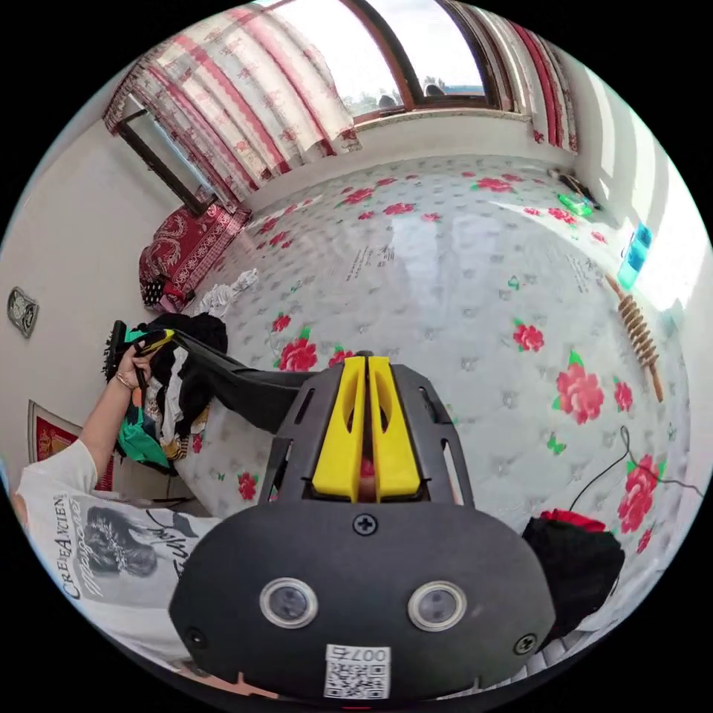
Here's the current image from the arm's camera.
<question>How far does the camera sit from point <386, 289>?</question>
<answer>0.632 m</answer>
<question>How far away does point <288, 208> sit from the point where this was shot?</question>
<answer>1.355 m</answer>
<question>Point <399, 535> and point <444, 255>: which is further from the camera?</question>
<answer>point <444, 255></answer>
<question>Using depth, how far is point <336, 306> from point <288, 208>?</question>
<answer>1.355 m</answer>
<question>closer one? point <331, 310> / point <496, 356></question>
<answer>point <496, 356></answer>
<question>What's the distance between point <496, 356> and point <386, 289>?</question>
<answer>0.382 m</answer>
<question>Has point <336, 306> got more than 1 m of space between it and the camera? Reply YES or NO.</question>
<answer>NO</answer>
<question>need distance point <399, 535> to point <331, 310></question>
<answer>0.679 m</answer>
